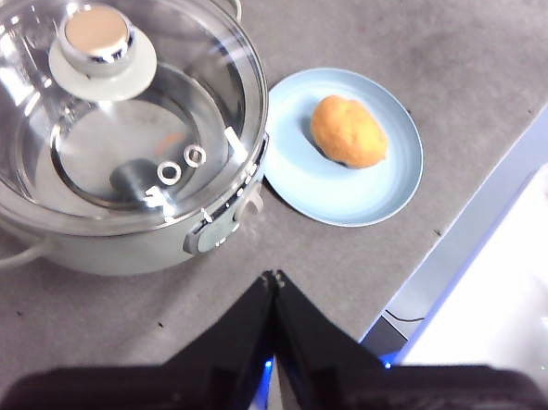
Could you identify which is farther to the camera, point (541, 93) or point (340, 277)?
point (541, 93)

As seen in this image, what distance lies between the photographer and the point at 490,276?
476 mm

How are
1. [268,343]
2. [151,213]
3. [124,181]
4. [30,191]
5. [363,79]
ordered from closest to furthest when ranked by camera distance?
[268,343] → [151,213] → [30,191] → [124,181] → [363,79]

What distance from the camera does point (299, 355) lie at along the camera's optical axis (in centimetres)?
8.3

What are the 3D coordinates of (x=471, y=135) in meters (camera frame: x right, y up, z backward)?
(0.253, 0.089, -0.542)

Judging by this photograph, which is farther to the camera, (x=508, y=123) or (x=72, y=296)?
(x=508, y=123)

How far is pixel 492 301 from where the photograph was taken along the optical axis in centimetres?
46.5

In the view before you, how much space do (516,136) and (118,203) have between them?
1.634ft

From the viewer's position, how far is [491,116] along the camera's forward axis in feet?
1.84

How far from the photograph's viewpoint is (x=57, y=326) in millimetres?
392

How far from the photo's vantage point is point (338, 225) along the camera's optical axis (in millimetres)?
445

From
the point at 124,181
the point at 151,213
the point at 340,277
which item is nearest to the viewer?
the point at 151,213

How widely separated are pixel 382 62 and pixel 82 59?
40.5 cm

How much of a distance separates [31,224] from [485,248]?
17.90 inches

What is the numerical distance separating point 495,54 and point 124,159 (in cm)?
52.8

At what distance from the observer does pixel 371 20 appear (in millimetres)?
579

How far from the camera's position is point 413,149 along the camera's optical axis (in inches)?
19.86

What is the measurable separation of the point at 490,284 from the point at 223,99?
0.35 metres

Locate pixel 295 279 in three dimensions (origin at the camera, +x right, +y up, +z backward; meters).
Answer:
(0.022, -0.077, -0.437)

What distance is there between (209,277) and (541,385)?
0.36 metres

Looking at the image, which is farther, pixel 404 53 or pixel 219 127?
pixel 404 53

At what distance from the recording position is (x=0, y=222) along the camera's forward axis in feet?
0.98

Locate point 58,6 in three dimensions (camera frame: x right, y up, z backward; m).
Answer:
(-0.176, 0.163, -0.344)
